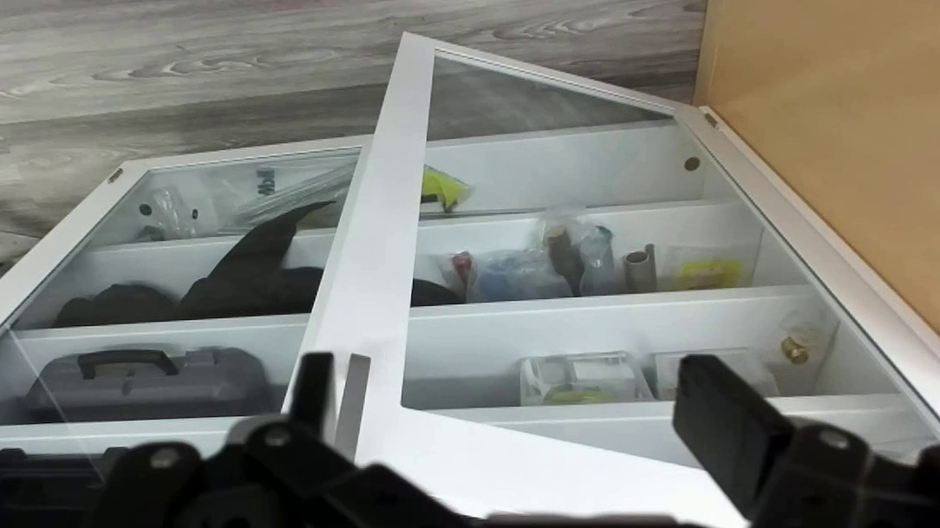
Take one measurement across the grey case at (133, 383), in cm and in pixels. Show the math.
True span ≈ 34.9 cm
Endpoints: (32, 387), (267, 380)
Span in pixels = √((267 − 32)² + (387 − 380)²) = 235 px
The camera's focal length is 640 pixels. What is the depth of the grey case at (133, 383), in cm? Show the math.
Depth = focal length × true span ÷ span in pixels = 640 × 34.9 ÷ 235 = 95.0 cm
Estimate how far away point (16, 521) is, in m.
0.787
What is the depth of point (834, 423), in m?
0.676
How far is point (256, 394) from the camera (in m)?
0.915
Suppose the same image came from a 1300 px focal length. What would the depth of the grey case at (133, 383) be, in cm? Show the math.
Depth = focal length × true span ÷ span in pixels = 1300 × 34.9 ÷ 235 = 193.1 cm
